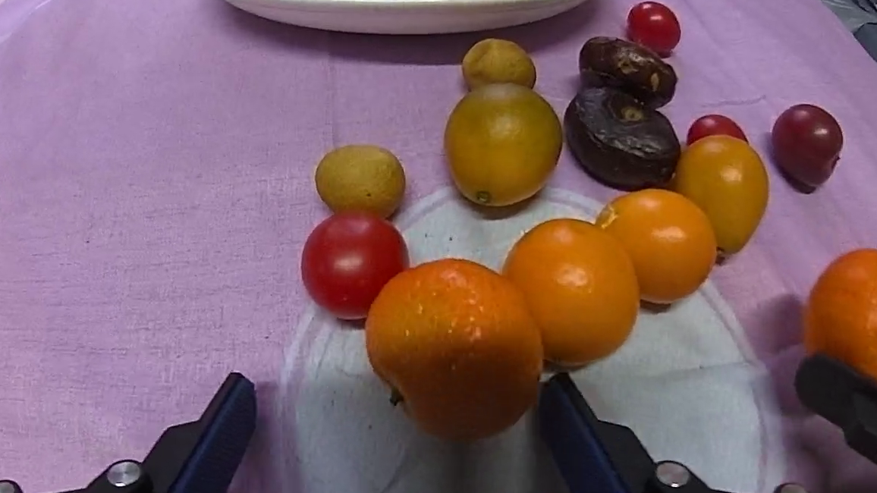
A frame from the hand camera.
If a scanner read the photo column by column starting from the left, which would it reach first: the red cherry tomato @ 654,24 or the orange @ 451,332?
The orange.
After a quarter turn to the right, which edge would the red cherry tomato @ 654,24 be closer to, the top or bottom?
Bottom.
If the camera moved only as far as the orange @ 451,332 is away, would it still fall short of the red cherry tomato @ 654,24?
Yes.
